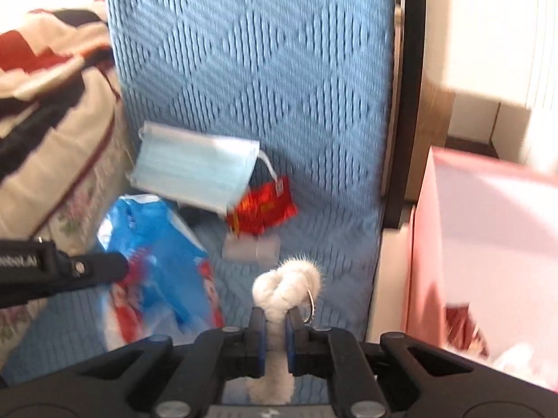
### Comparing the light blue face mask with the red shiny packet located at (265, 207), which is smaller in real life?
red shiny packet

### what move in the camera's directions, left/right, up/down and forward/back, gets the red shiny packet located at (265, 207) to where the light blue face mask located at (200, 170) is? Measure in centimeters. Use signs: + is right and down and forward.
-8.1, -4.8, 1.9

